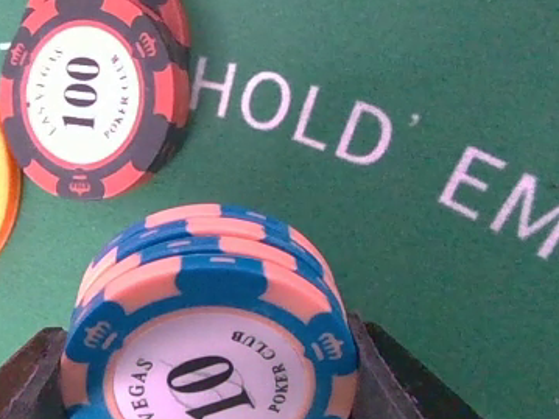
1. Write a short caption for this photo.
Poker chips on a green table
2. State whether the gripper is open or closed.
The gripper is partly open, with its fingers on either side of a stack of blue and pink chips.
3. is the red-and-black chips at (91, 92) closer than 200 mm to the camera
yes
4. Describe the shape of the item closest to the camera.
It is round and flat, like a disc.
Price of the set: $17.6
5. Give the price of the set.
$17.6
